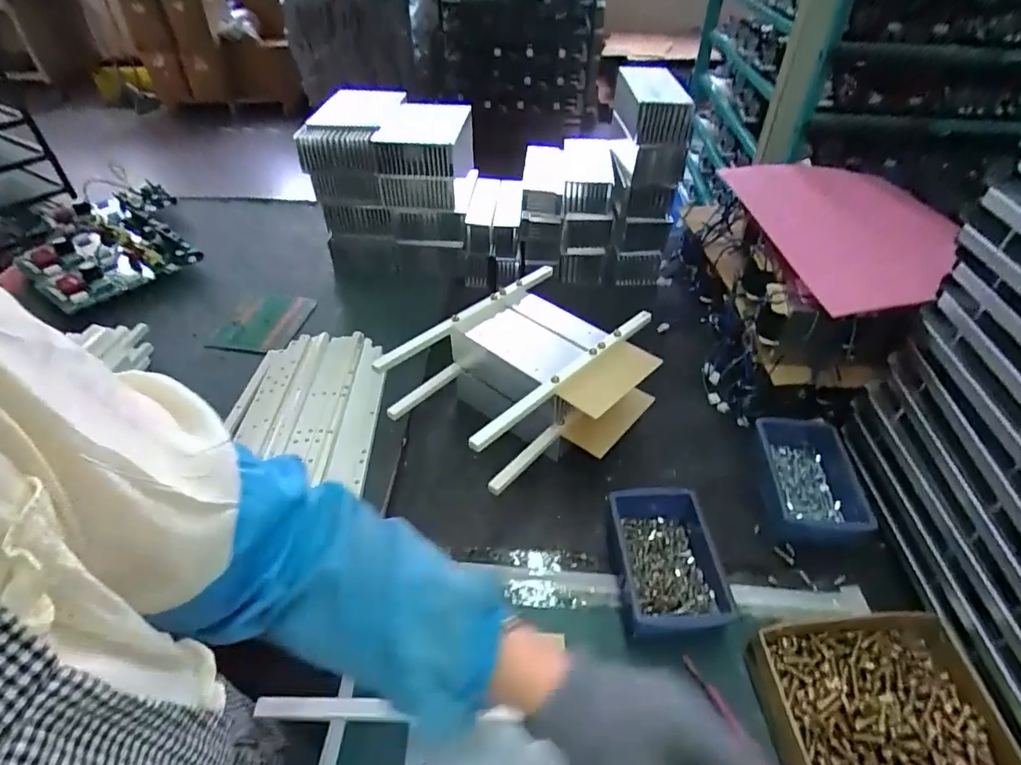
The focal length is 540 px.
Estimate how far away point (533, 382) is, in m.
0.574
